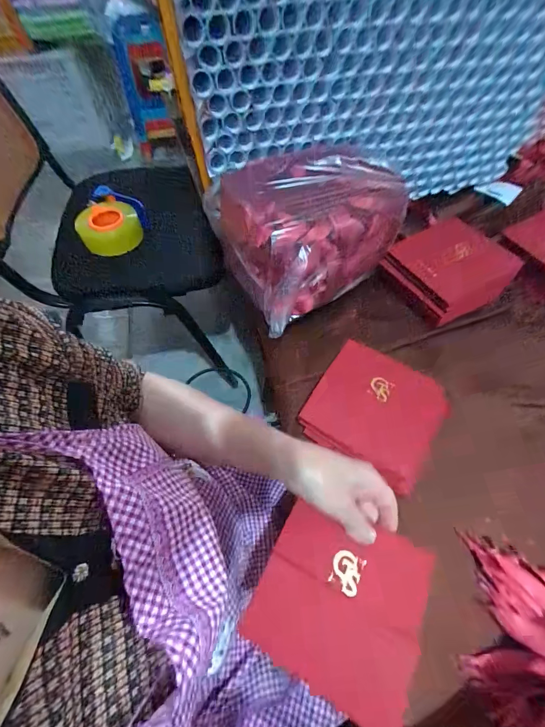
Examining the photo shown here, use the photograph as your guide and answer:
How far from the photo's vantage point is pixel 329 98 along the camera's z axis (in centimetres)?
44.9

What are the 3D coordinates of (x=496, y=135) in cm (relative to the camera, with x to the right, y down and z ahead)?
(41.5, -42.3, 57.9)

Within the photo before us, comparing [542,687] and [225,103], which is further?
[225,103]

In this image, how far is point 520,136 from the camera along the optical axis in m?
0.592

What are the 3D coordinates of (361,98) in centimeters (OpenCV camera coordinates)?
(13.4, -39.9, 47.0)

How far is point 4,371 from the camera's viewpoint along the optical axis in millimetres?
189

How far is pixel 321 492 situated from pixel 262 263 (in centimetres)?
29.1

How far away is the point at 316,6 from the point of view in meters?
0.352

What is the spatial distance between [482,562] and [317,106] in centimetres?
63.2

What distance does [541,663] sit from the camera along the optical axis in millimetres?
272

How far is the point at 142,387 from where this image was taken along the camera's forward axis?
33.5 cm

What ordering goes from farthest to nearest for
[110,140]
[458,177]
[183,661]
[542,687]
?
[110,140] → [458,177] → [542,687] → [183,661]

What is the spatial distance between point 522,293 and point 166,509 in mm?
537

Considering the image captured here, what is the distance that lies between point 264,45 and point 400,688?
658mm

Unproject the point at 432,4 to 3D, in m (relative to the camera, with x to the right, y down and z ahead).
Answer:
(0.206, -0.462, 0.402)

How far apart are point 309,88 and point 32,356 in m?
0.512

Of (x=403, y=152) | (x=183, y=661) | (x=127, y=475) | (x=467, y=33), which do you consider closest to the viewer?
(x=183, y=661)

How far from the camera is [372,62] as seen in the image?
43.9 cm

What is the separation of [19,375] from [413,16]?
62.4 cm

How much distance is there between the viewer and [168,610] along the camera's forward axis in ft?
0.702

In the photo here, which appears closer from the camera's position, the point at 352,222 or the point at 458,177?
the point at 352,222

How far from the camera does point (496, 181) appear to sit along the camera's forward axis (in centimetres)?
66.3

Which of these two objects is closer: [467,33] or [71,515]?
[71,515]
